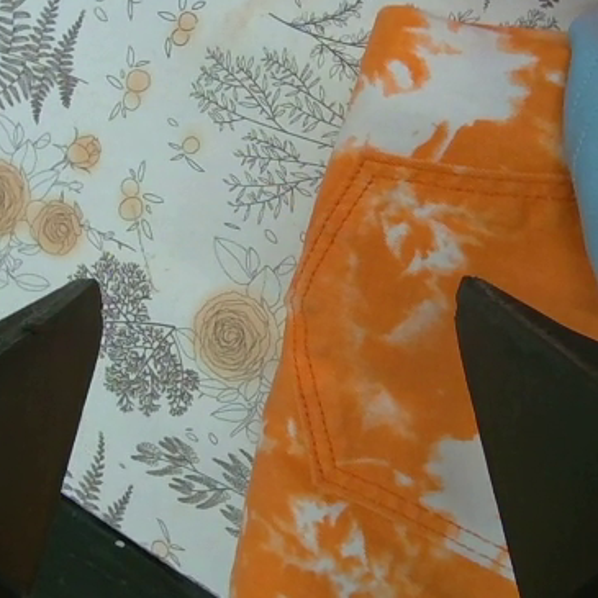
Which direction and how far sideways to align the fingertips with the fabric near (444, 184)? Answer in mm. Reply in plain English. I'd say 58 millimeters right.
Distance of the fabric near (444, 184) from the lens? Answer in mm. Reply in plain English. I'd estimate 229 millimeters.
